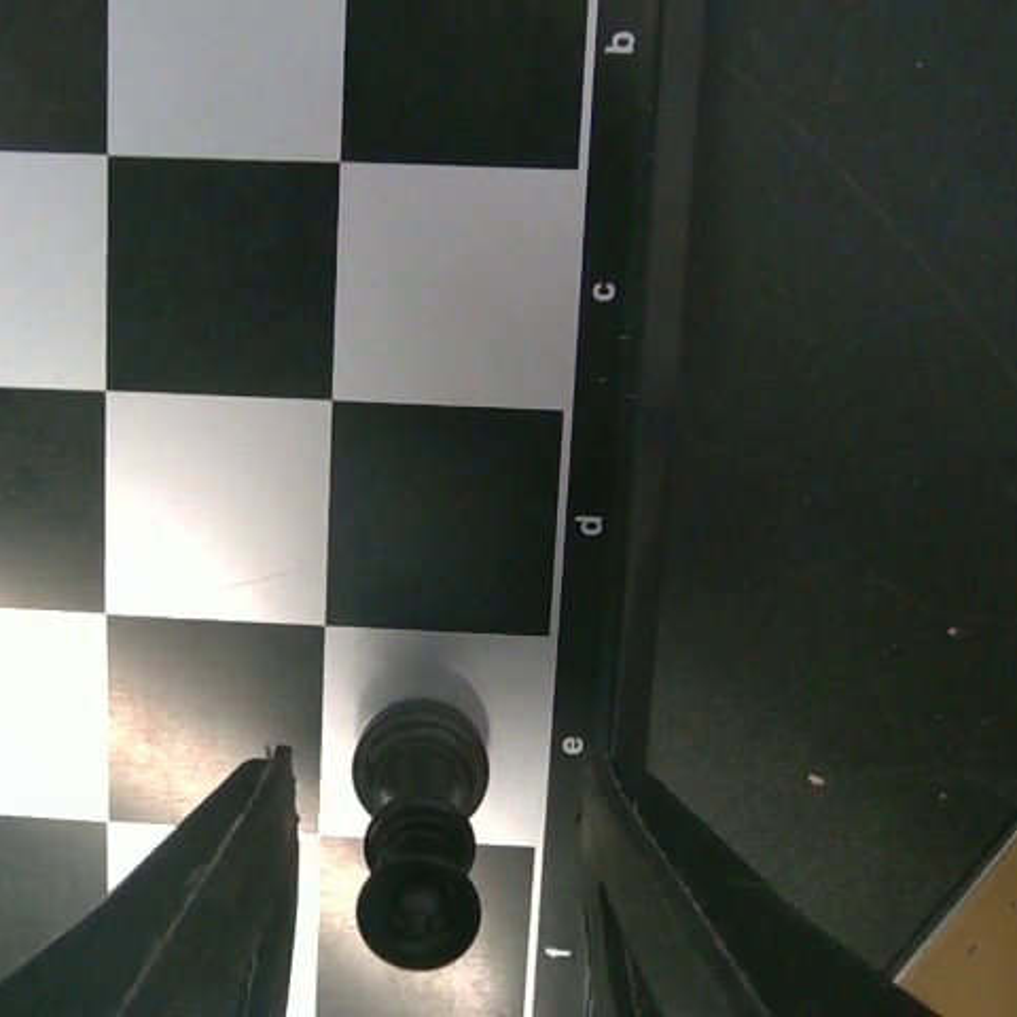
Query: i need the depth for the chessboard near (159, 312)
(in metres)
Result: 0.113m from the camera.
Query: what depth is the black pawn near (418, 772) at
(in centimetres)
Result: Roughly 10.7cm.
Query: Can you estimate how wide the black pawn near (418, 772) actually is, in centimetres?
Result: Around 1.2cm across.
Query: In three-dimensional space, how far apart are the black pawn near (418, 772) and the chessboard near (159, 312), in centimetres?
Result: Straight line: 7.0cm.
